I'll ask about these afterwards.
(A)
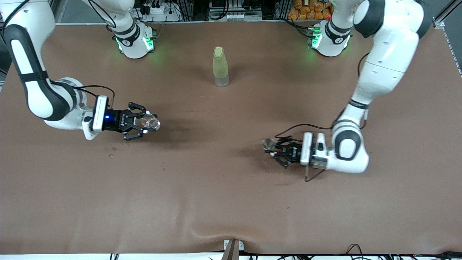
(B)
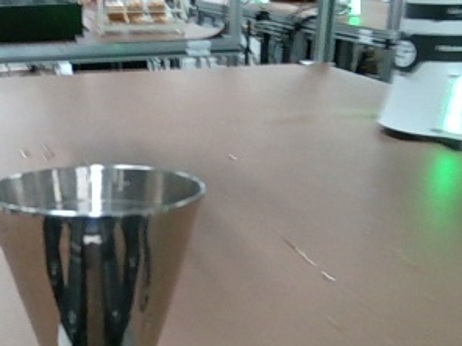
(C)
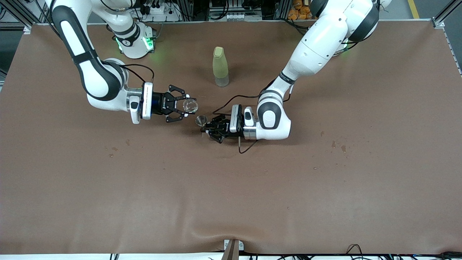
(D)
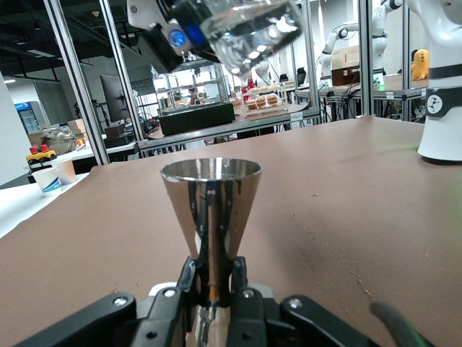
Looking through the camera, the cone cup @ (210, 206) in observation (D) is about 116mm away.
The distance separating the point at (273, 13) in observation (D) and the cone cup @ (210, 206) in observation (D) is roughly 224mm.
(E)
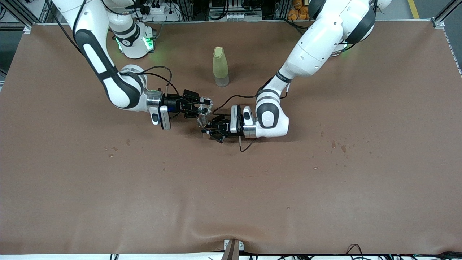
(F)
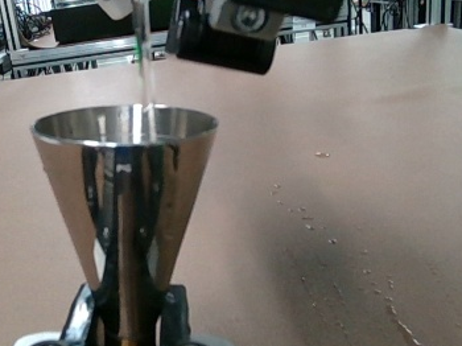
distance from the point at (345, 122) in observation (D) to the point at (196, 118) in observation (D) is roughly 942mm
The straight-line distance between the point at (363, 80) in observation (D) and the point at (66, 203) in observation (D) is 1195mm.
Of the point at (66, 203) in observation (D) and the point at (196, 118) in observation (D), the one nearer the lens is the point at (66, 203) in observation (D).
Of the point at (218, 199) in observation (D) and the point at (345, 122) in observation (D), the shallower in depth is the point at (218, 199) in observation (D).
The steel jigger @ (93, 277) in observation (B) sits 114mm from the camera.
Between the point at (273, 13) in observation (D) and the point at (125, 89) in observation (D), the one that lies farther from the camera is the point at (125, 89) in observation (D).
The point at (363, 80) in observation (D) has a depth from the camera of 1180mm.
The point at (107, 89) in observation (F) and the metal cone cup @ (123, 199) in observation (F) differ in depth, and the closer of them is the metal cone cup @ (123, 199) in observation (F).
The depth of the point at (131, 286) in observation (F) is 132mm.
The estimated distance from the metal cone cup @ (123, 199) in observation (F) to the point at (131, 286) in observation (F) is 28mm.
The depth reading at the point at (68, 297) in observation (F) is 334mm.
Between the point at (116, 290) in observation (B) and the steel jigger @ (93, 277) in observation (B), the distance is 6mm.
